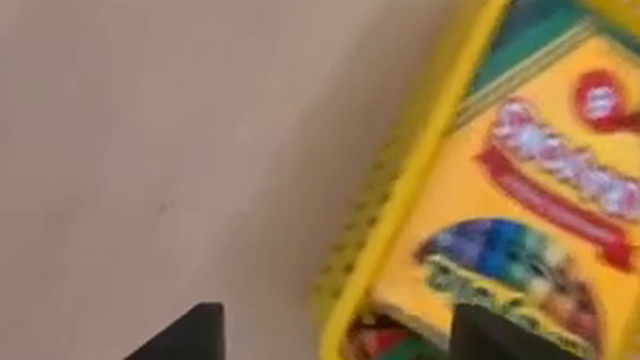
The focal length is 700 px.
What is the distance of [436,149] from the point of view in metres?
0.180

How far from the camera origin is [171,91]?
206 millimetres

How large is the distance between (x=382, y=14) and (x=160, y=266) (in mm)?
108

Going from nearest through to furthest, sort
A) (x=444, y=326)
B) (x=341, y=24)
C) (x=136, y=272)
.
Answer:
(x=444, y=326) → (x=136, y=272) → (x=341, y=24)

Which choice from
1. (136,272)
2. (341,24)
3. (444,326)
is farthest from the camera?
(341,24)

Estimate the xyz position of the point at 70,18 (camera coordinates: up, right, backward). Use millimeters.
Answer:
(46, -71, -197)

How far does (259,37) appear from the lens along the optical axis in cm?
21.7

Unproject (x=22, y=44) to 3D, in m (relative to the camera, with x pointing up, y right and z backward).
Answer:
(0.038, -0.083, -0.192)

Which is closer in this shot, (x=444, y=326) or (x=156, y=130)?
(x=444, y=326)

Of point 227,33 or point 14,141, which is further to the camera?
point 227,33

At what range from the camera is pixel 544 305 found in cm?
18.4

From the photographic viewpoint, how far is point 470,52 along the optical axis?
7.00 inches

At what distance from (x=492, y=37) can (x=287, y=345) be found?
0.351 feet

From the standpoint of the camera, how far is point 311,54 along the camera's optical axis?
0.730 feet

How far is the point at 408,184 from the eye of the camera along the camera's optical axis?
0.553 feet

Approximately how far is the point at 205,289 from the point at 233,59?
0.070 m

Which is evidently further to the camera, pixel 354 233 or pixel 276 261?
pixel 276 261

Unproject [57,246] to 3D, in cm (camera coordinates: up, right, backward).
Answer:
(-1.9, -7.4, -19.1)

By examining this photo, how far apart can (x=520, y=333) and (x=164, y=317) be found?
130 mm

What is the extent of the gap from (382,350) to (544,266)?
4.9 centimetres

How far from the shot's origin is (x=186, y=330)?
0.091 meters

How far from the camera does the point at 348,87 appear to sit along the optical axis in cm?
22.6

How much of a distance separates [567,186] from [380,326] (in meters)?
0.064
